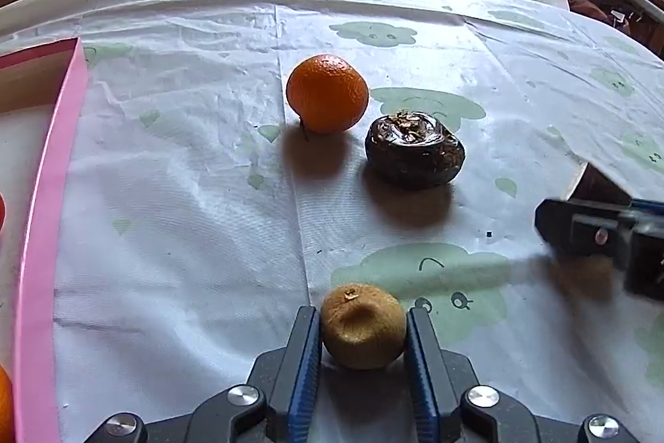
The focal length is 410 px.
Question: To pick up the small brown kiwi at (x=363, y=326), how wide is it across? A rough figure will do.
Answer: 2 centimeters

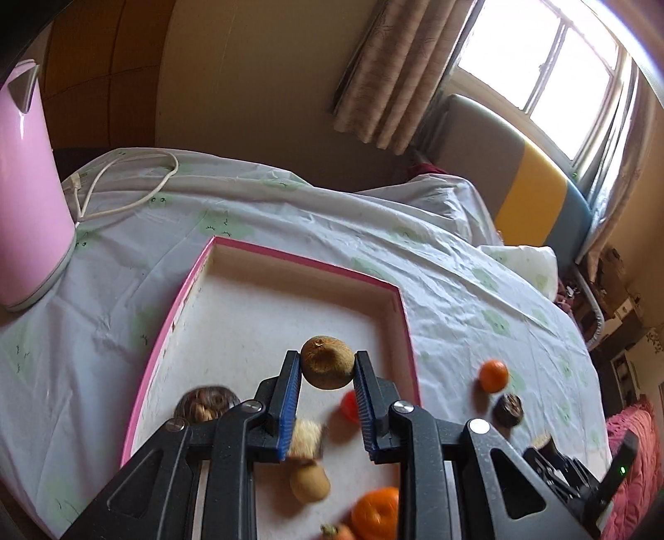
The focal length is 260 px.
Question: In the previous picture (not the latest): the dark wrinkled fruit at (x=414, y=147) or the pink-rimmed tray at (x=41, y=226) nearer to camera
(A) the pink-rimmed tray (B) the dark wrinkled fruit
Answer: (A)

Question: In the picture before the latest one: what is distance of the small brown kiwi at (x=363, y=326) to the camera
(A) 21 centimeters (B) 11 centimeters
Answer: (B)

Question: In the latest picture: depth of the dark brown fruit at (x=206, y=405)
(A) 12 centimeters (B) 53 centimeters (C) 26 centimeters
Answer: (A)

